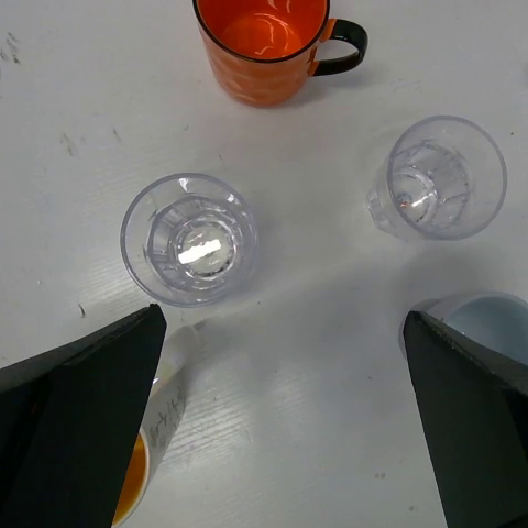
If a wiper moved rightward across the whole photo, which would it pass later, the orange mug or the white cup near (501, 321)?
The white cup.
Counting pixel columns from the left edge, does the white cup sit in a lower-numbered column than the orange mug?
No.
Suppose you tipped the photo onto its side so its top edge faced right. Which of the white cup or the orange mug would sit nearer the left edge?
The white cup.
